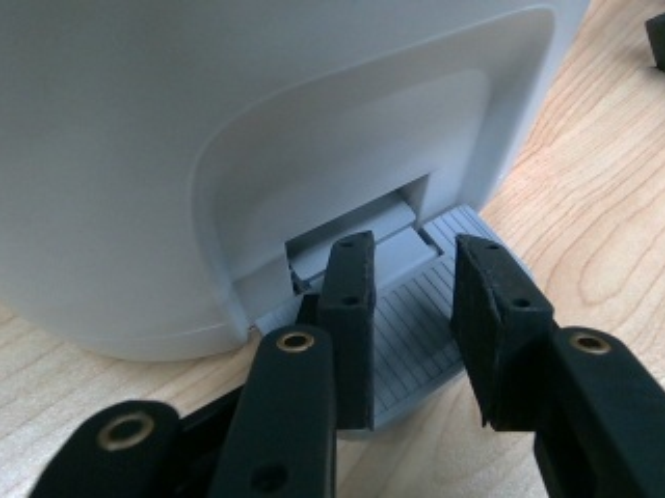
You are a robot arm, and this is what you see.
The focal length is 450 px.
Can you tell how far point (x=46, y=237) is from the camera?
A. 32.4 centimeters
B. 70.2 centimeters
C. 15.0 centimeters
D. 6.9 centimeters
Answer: D.
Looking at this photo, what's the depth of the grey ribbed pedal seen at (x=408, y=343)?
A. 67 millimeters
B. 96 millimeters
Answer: B.
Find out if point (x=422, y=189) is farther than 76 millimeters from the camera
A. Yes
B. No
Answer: A.
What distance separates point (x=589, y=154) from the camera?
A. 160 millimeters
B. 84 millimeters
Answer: A.
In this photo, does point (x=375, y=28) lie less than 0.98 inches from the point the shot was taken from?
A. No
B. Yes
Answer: A.
